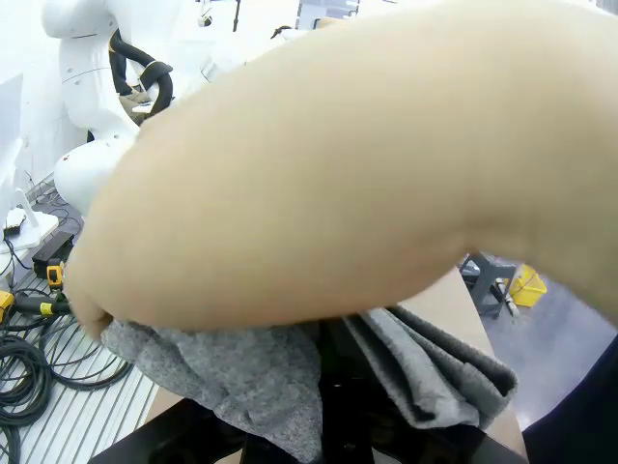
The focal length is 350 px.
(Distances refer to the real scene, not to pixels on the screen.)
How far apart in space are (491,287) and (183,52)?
2.895 meters

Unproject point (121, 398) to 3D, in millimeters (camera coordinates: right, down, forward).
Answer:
(-363, 304, 562)

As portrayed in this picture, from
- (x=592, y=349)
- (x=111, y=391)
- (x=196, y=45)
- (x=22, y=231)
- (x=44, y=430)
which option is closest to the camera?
(x=44, y=430)

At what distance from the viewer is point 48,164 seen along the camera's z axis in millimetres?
2579

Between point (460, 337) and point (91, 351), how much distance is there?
2.558ft

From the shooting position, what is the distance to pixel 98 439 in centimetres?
47.1

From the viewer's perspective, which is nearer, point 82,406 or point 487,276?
point 82,406

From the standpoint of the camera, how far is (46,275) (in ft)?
2.444

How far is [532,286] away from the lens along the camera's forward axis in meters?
2.145

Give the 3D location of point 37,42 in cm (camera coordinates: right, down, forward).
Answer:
(-223.9, -164.1, 189.0)

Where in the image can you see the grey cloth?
(232, 378)

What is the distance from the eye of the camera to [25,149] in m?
2.250

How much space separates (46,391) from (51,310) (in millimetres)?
186

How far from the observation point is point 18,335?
0.582 metres

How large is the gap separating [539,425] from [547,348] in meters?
1.828

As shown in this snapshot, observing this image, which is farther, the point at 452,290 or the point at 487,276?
the point at 487,276

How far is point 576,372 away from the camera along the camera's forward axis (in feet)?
5.492

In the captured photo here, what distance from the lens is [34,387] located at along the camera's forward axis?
0.493m
